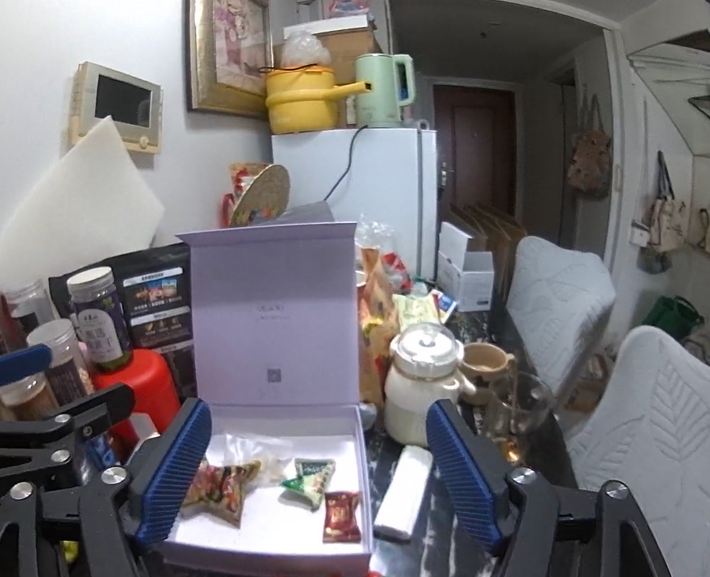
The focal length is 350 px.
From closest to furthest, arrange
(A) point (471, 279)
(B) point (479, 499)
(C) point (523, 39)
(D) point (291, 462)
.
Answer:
(B) point (479, 499), (D) point (291, 462), (A) point (471, 279), (C) point (523, 39)

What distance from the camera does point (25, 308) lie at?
0.279 m

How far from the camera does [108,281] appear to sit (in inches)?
12.90

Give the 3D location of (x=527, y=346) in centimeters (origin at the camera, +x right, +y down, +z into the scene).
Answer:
(40.0, 12.7, 73.6)

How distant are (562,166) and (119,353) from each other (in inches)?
130.12

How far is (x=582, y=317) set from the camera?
0.508 m

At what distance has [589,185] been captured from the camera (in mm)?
1756

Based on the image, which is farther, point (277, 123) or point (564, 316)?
point (277, 123)

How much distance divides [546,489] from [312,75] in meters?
1.092

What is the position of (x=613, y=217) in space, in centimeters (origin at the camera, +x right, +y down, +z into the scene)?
(140.5, -39.5, 150.9)

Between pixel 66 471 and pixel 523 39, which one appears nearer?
pixel 66 471

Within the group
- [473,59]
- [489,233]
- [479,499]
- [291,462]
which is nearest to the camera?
[479,499]

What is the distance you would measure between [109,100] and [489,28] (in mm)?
2307

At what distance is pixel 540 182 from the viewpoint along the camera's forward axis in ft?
9.982

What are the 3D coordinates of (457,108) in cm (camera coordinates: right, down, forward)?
(116.1, -196.7, 340.1)

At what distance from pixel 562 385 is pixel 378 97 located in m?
0.903

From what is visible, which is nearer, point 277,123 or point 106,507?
point 106,507

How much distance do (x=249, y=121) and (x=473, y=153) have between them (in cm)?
314.4

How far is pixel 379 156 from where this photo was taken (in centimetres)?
100.9

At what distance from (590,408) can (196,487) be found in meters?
1.862

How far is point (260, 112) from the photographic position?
40.48 inches

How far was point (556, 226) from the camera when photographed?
2843 mm

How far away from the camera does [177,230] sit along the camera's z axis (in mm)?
737
